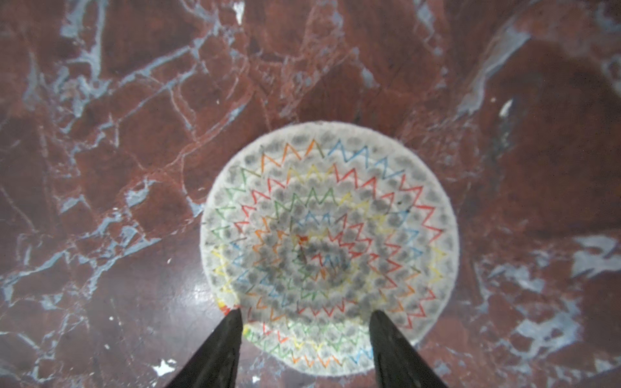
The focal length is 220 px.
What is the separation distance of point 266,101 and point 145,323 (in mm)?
122

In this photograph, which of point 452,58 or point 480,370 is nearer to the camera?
point 452,58

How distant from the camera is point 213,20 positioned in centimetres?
8.1

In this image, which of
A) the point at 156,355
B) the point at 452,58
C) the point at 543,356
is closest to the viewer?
the point at 452,58

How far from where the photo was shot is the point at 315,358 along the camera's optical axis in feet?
0.334

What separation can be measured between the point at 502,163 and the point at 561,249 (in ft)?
0.140

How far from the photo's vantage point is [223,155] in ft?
0.300

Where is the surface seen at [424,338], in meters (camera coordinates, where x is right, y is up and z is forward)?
(0.057, -0.062, 0.101)

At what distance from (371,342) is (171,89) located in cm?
12.8

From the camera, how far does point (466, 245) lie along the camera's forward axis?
91mm

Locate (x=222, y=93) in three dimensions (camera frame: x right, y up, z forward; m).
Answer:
(-0.031, 0.037, 0.086)

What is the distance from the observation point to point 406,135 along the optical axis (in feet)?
0.274

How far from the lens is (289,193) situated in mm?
84

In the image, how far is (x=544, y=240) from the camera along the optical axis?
0.087 meters

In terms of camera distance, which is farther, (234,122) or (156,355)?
(156,355)

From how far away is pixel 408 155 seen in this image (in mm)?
79

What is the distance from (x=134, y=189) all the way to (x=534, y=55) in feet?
0.530

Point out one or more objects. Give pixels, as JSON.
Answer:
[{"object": "rope coaster", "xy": [329, 235]}]
